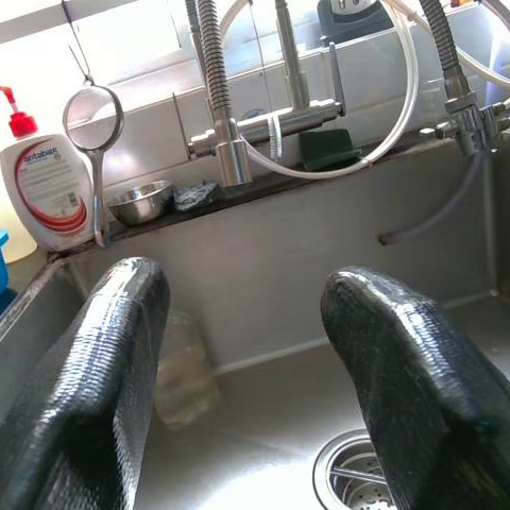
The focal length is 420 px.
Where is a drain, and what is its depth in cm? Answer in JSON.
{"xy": [349, 473], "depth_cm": 40.9}
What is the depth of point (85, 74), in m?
0.509
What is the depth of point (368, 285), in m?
0.084
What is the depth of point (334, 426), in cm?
46.7
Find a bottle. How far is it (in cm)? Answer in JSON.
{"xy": [46, 175], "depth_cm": 48.7}
